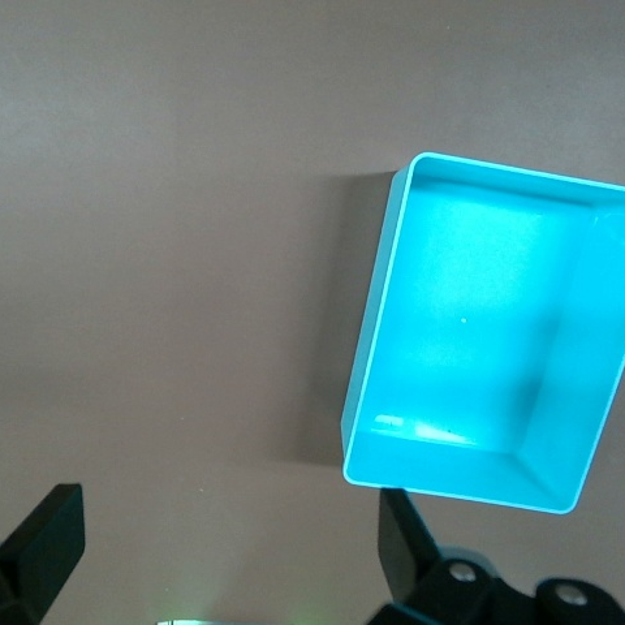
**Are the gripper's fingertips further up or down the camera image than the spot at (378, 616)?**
Up

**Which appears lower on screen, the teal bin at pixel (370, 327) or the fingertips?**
The fingertips

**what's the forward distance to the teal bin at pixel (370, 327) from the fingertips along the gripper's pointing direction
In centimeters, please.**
Approximately 30.8 cm

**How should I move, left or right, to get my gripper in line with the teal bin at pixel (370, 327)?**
Right

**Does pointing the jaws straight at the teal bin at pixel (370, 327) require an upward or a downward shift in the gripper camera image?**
Up

